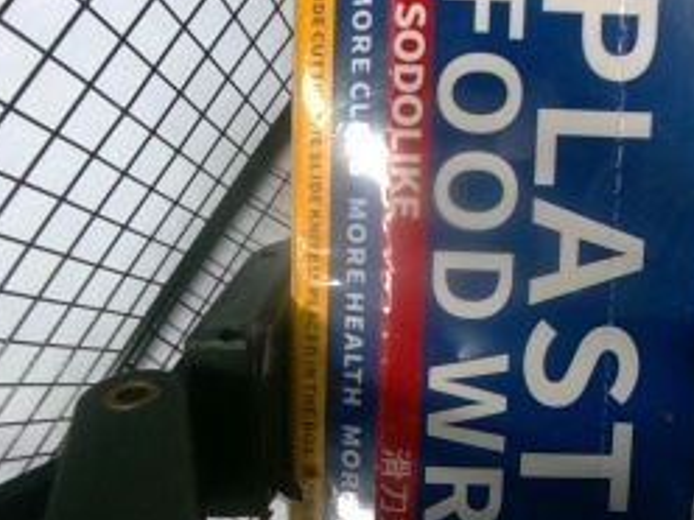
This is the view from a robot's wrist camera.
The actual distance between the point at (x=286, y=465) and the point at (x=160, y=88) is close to eighteen centimetres.
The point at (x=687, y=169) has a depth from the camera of six centimetres.
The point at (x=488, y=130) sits six centimetres from the camera.
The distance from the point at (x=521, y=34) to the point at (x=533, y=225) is two centimetres.
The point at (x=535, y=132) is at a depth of six centimetres.
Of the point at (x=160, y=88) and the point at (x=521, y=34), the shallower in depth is the point at (x=521, y=34).
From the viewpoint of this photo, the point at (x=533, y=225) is six centimetres away.
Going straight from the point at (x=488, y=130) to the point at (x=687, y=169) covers two centimetres.
